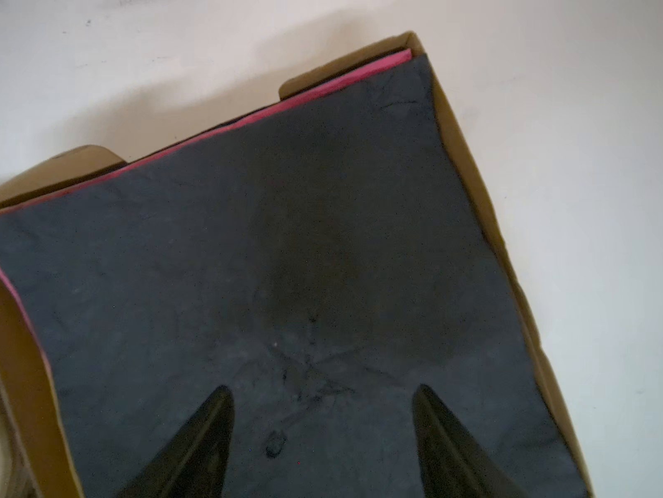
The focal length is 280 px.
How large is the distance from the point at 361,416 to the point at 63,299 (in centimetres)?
13.5

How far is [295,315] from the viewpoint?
4.80 inches

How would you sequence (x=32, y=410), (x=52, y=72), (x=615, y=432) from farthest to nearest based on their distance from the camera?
(x=615, y=432) > (x=52, y=72) > (x=32, y=410)

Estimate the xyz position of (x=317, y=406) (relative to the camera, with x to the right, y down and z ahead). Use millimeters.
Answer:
(-6, 64, 122)

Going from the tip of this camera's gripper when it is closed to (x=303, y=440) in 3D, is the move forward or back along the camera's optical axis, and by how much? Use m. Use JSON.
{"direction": "forward", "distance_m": 0.026}

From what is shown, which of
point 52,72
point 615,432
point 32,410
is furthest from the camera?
point 615,432

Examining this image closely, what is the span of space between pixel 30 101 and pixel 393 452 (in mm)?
271

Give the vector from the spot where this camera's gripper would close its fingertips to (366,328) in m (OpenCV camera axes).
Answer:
(0.019, -0.017, 0.027)

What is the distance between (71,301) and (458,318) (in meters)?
0.165

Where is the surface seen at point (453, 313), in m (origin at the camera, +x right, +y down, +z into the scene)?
(0.053, 0.026, 0.124)

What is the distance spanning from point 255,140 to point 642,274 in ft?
0.839

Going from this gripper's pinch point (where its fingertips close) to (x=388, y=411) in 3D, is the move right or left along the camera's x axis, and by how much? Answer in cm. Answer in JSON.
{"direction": "right", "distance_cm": 2.8}

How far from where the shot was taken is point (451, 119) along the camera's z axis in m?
0.122

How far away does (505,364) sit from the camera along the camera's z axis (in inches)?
4.89

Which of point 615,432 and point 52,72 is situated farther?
point 615,432

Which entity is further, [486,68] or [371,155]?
[486,68]

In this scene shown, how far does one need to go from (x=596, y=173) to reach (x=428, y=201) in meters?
0.153

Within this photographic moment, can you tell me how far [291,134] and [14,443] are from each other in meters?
0.163

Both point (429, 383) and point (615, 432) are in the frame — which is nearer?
point (429, 383)

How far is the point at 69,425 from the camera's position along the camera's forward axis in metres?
0.114

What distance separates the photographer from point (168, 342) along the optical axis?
0.119 metres

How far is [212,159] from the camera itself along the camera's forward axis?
0.388 ft

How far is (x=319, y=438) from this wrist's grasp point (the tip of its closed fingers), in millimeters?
38

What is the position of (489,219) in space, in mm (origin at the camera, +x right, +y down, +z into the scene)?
(68, -12, 124)

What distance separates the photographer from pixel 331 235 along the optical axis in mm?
123

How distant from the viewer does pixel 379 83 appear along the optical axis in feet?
0.396

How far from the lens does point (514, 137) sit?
188 millimetres
